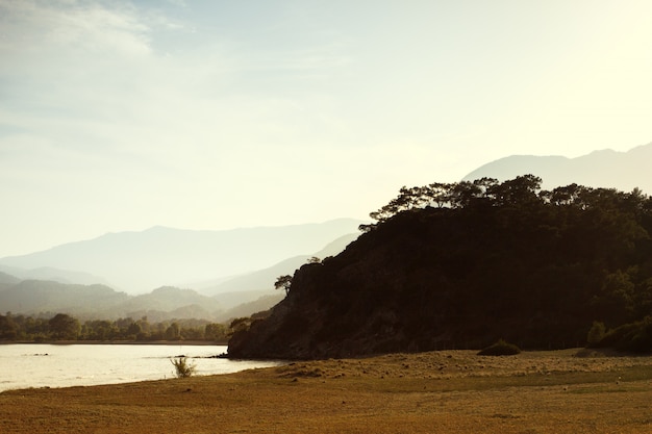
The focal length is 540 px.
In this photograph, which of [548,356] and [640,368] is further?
[548,356]

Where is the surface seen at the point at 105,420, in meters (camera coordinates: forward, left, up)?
(30.06, 12.34, -11.44)

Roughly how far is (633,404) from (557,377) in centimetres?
1654

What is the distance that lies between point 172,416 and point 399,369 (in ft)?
95.9

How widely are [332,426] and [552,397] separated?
1472cm

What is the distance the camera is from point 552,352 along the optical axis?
216 ft

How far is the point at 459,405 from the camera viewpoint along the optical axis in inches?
1261

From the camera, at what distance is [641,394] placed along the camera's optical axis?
98.9ft

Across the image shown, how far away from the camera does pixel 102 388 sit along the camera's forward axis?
45344mm

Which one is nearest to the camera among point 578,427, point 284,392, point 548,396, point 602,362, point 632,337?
point 578,427

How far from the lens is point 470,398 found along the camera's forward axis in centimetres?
3531

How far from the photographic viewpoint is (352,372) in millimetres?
54219

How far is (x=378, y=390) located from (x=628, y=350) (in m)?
33.4

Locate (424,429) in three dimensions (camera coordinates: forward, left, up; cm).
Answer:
(2453, -450, -972)

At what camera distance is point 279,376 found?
53469 mm

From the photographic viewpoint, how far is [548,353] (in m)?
64.2

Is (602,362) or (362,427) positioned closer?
(362,427)

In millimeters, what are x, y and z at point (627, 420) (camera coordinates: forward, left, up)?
(23047, -12954, -8770)

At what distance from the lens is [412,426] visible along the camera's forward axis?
83.8 ft

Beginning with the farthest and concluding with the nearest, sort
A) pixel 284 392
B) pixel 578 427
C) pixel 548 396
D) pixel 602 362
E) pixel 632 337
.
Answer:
pixel 632 337
pixel 602 362
pixel 284 392
pixel 548 396
pixel 578 427

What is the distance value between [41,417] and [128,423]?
18.6 feet

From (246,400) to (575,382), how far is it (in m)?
24.1

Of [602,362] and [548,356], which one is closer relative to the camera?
[602,362]
